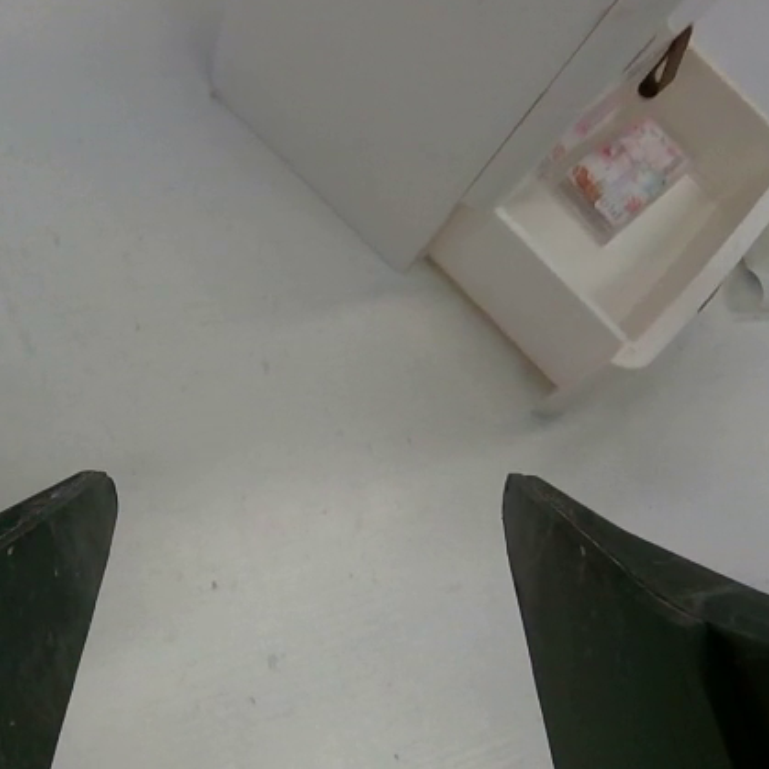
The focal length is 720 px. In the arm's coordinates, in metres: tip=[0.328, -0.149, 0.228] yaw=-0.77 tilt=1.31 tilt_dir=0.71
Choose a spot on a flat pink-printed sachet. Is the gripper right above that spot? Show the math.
Flat pink-printed sachet: at (624, 166)
Going straight down, the gripper lands at: (173, 617)
Gap right in the image: about 0.276 m
Gap up in the image: about 0.310 m
Image right, in the arm's axes = (cos(yaw), sin(yaw)) = (cos(-0.77), sin(-0.77)) = (0.718, -0.696)
Image up, in the arm's axes = (-sin(yaw), cos(yaw)) = (0.696, 0.718)
Move = gap right * image right + gap up * image up = 0.276 * (0.718, -0.696) + 0.310 * (0.696, 0.718) = (0.414, 0.030) m
Target = tip + move = (0.328, -0.149) + (0.414, 0.030) = (0.742, -0.119) m
Distance to move = sqrt(0.414^2 + 0.030^2) = 0.415 m
Lined up (within 0.02 m)? 0.415 >= 0.02, so no
